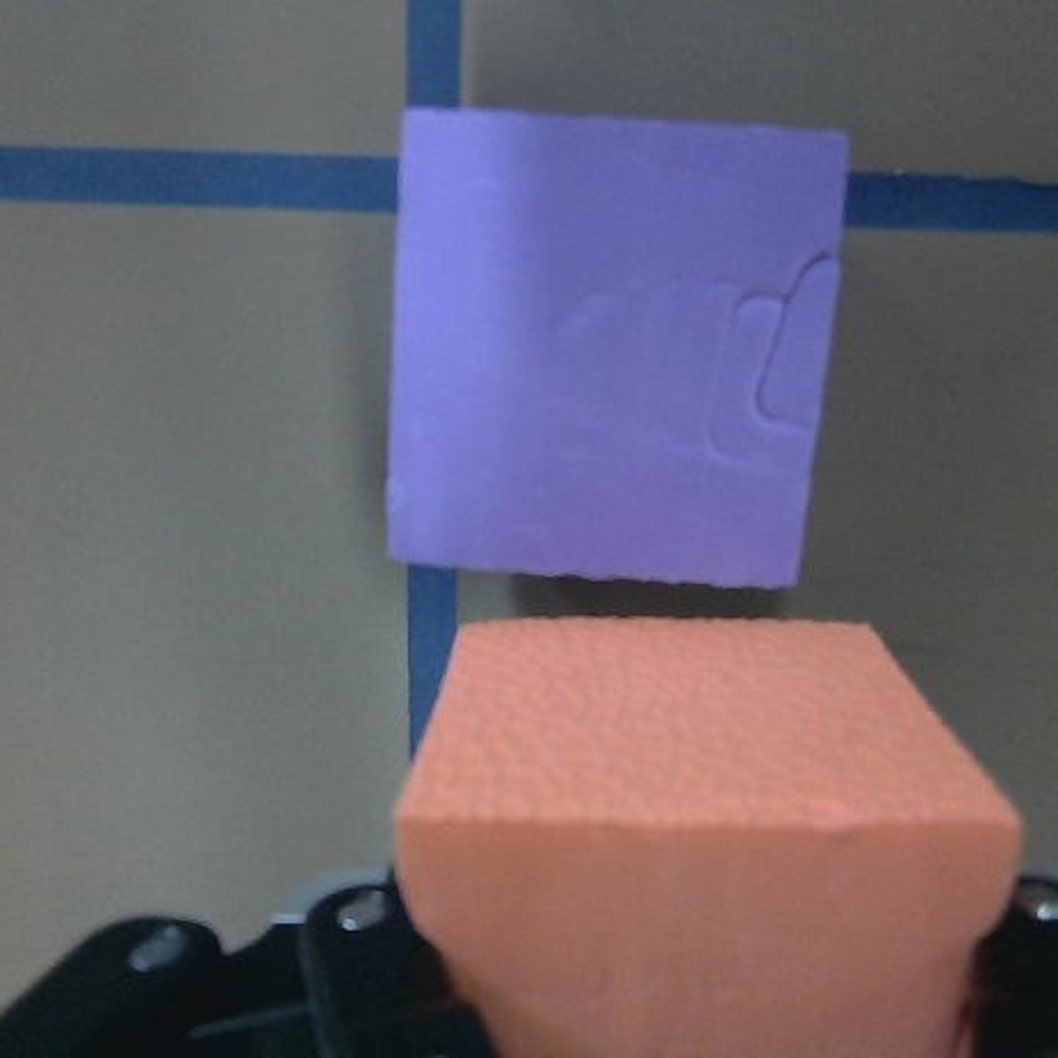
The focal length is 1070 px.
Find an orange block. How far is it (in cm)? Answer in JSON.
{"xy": [712, 799], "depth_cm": 10.6}
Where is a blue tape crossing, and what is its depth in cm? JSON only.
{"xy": [354, 183], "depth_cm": 19.6}
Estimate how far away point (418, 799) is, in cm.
10.4
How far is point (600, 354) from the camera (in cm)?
14.3
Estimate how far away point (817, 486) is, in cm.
20.7
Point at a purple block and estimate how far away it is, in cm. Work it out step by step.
Location: (621, 343)
Endpoints: (597, 579), (626, 119)
Size in pixels = sqrt((626 - 597)**2 + (579 - 119)**2) = 461 px
Physical size ~ 6.1 cm
Depth = focal length * physical size / size in pixels = 1070 * 6.1 / 461 = 14.2 cm
